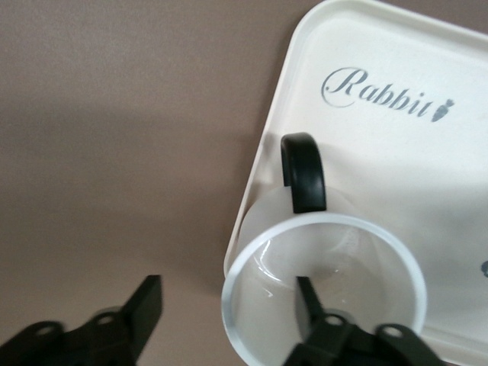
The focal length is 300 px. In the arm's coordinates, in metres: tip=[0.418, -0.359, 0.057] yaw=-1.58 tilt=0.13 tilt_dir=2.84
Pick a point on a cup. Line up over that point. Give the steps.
Cup: pixel (367, 277)
Where the gripper would land: (227, 297)
Gap right in the picture ≈ 0.088 m
Gap up in the picture ≈ -0.006 m (measured in the arm's xy plane; from this camera angle, the point appears above the landing spot)
Picture right, in the arm's axes = (cos(yaw), sin(yaw)) = (cos(-1.58), sin(-1.58)) = (-0.009, -1.000)
Picture up, in the arm's axes = (-sin(yaw), cos(yaw)) = (1.000, -0.009)
Move = gap right * picture right + gap up * picture up = 0.088 * (-0.009, -1.000) + (-0.006) * (1.000, -0.009) = (-0.007, -0.088) m
Target = tip + move = (0.418, -0.359) + (-0.007, -0.088) = (0.411, -0.447) m
Distance to move = sqrt((-0.007)^2 + (-0.088)^2) = 0.088 m
Already lined up (within 0.02 m)? 0.088 >= 0.02, so no
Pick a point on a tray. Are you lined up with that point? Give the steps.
Tray: pixel (383, 81)
Where the gripper would land: (227, 297)
Gap right in the picture ≈ 0.101 m
Gap up in the picture ≈ 0.120 m
Picture right, in the arm's axes = (cos(yaw), sin(yaw)) = (cos(-1.58), sin(-1.58)) = (-0.009, -1.000)
Picture up, in the arm's axes = (-sin(yaw), cos(yaw)) = (1.000, -0.009)
Move = gap right * picture right + gap up * picture up = 0.101 * (-0.009, -1.000) + 0.120 * (1.000, -0.009) = (0.119, -0.102) m
Target = tip + move = (0.418, -0.359) + (0.119, -0.102) = (0.537, -0.461) m
Distance to move = sqrt(0.119^2 + (-0.102)^2) = 0.157 m
Lined up (within 0.02 m)? 0.157 >= 0.02, so no
